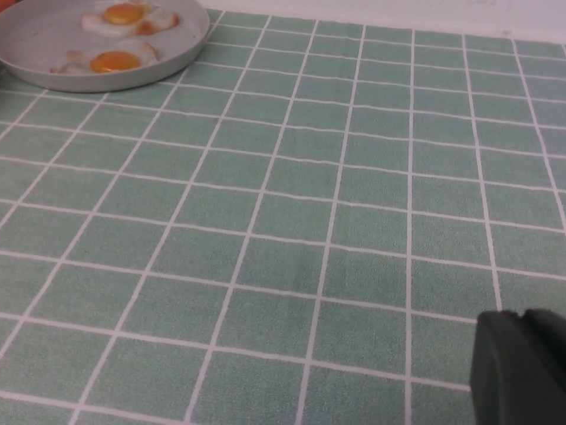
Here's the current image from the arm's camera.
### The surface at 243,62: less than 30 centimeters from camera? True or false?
false

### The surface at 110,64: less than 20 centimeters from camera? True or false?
false

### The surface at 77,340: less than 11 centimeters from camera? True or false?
false

